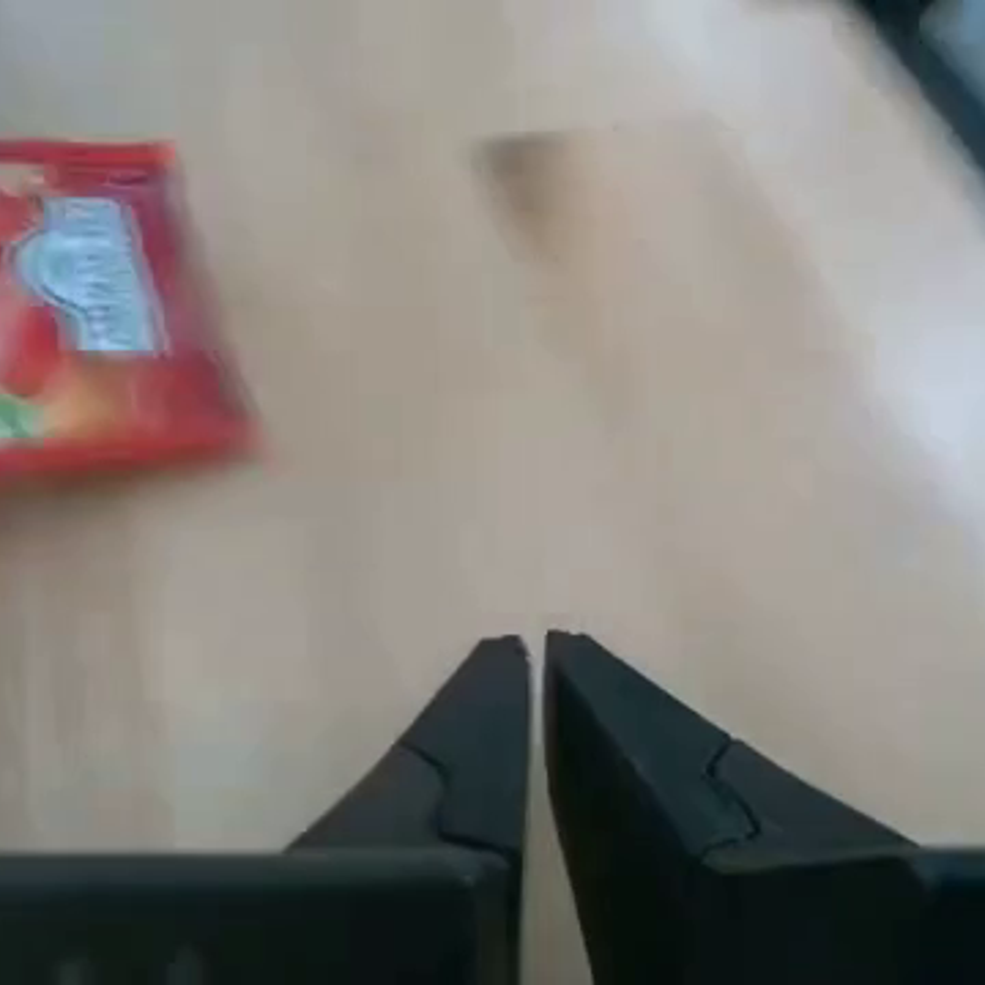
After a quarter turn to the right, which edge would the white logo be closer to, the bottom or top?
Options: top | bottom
top

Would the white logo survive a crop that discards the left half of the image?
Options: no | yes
no

